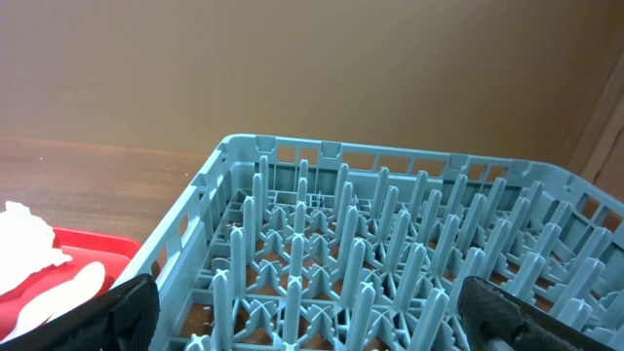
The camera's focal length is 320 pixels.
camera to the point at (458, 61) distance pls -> 53.0cm.
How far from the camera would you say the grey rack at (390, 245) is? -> 34.5cm.
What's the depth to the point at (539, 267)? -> 31.6cm.
